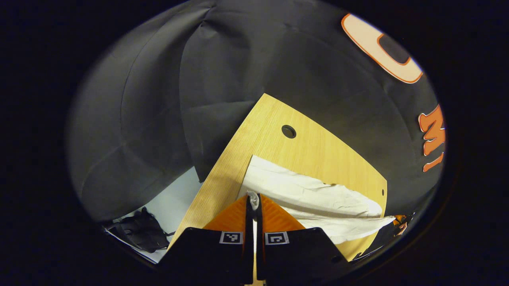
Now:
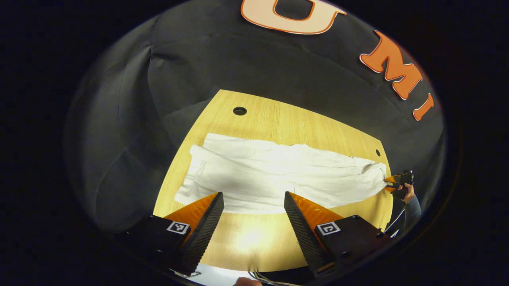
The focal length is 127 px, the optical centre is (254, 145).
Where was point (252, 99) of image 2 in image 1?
[299, 117]
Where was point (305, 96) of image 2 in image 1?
[353, 131]
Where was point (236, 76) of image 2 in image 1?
[295, 86]
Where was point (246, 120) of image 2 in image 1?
[296, 147]
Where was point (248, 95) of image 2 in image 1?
[295, 112]
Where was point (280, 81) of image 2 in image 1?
[340, 109]
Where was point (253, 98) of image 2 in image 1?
[301, 117]
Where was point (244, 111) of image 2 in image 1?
[293, 133]
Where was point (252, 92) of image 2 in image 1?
[299, 108]
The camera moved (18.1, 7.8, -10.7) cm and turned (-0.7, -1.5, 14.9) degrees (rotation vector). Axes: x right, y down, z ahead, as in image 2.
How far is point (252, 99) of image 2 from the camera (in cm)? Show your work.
In image 1: (299, 117)
Lens distortion: too large to triangulate
Depth ≈ 60.7 cm
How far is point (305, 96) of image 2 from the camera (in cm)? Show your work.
In image 1: (353, 131)
Lens distortion: too large to triangulate
Depth ≈ 55.2 cm
